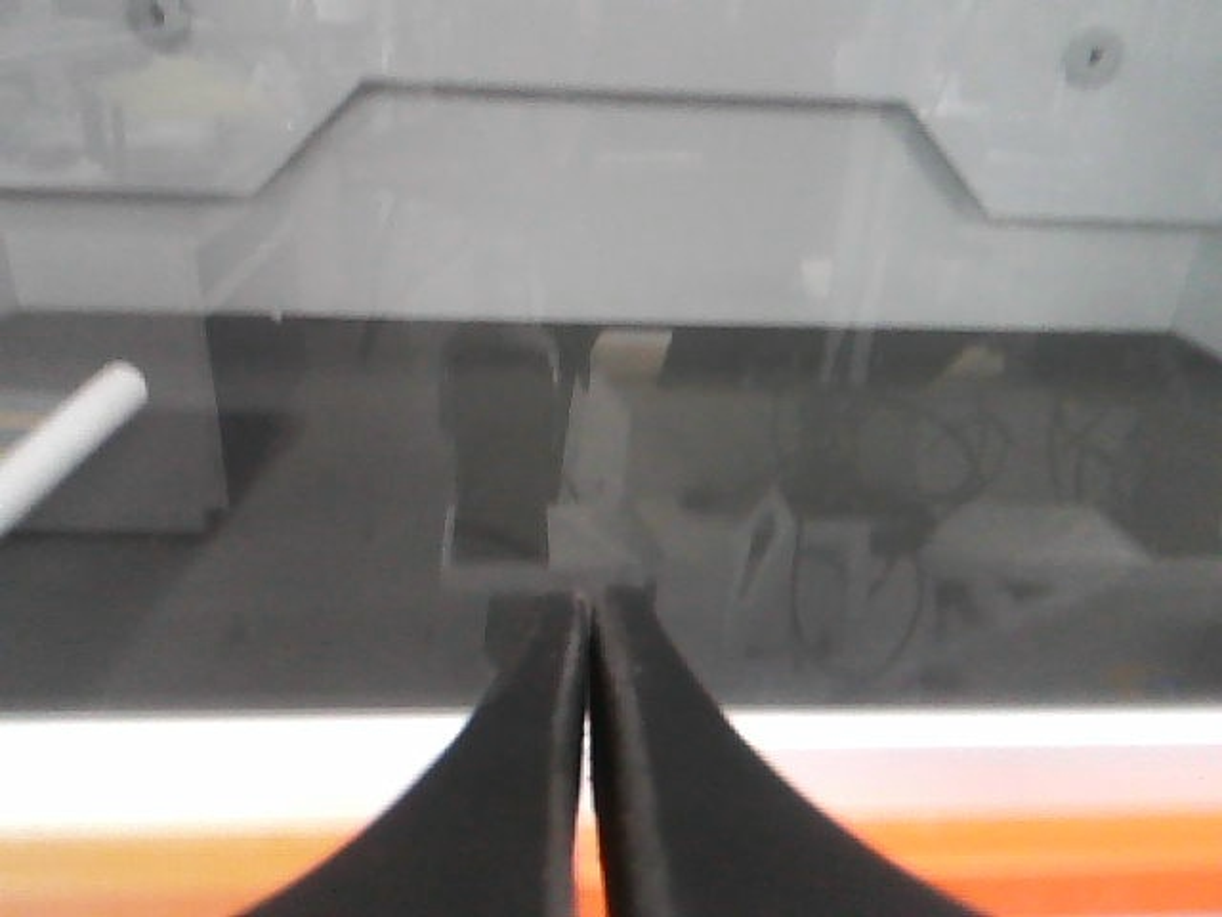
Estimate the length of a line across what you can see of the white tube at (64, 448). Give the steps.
True size ≈ 3.9 cm
Edge pixels: (39, 420), (80, 465)
Size in pixels = √((80 − 39)² + (465 − 420)²) = 61 px
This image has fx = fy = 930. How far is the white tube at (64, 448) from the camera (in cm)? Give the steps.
Depth = focal length × true size / size in pixels = 930 × 3.9 / 61 = 59.5 cm
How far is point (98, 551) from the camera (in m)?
0.559
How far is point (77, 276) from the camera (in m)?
0.943
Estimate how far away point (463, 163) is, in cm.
91.3
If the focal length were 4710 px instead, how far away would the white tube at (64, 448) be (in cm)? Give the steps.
Depth = focal length × true size / size in pixels = 4710 × 3.9 / 61 = 301.1 cm
